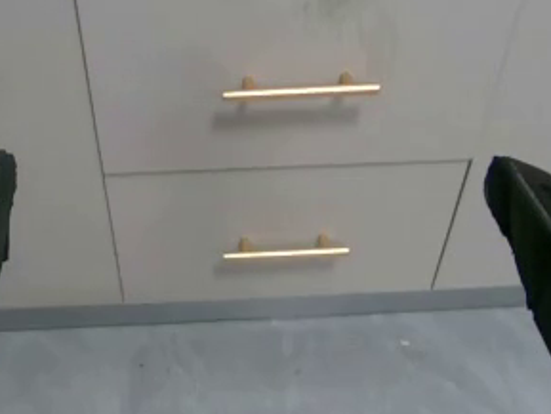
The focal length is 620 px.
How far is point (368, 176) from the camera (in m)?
0.73
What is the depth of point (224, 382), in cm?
81.6
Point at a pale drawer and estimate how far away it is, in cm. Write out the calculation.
Pixel: (378, 207)
Opposite edges: (117, 240), (449, 224)
Apparent size = √((449 - 117)² + (240 - 224)²) = 332 px
Physical size ≈ 41.8 cm
Distance from the camera = focal length · physical size / apparent size = 620 · 41.8 / 332 = 78.1 cm
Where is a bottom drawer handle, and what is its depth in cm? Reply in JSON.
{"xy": [328, 248], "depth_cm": 80.2}
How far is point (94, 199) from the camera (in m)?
0.73
